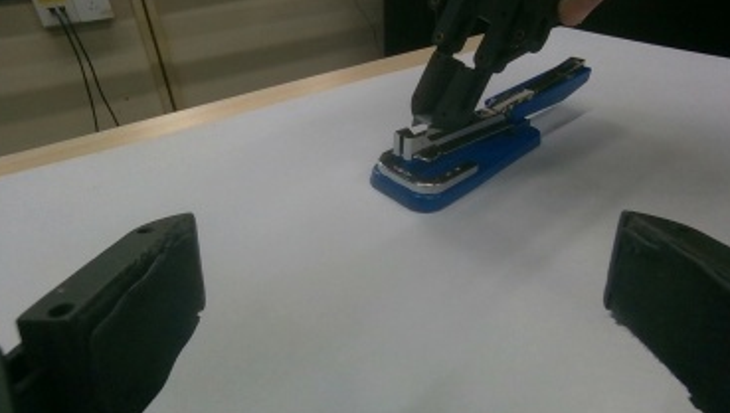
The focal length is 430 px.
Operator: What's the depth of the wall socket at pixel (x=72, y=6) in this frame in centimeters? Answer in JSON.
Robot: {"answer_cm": 110.4}
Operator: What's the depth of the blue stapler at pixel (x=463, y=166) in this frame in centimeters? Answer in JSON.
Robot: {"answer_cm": 27.2}
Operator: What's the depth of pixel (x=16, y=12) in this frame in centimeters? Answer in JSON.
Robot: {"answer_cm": 104.6}
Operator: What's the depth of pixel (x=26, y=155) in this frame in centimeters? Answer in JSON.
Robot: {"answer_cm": 37.7}
